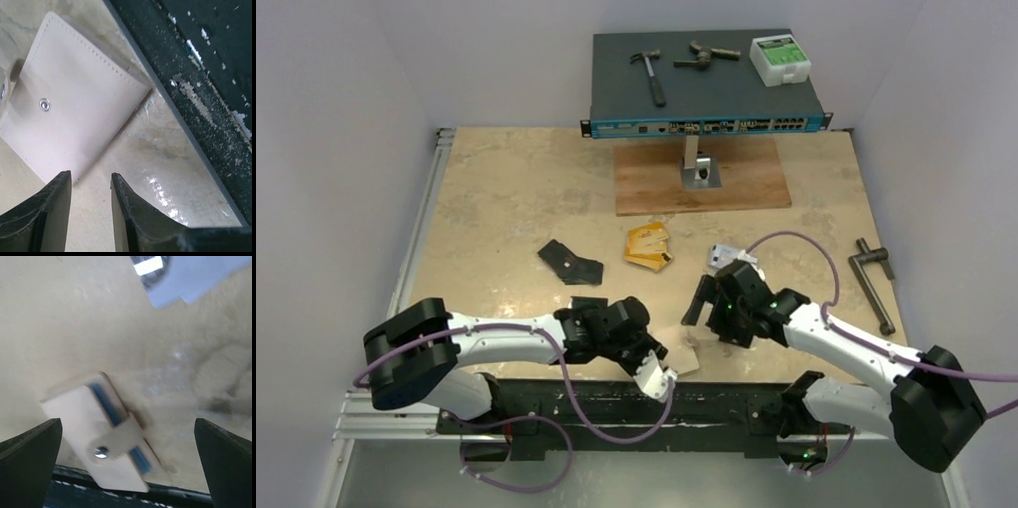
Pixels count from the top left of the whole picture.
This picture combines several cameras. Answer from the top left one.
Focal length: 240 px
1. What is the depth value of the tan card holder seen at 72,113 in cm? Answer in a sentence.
From the viewpoint of this photo, the tan card holder seen at 72,113 is 15.6 cm away.
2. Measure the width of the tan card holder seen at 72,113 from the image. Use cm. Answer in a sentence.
Measured across, the tan card holder seen at 72,113 comes to 7.5 cm.
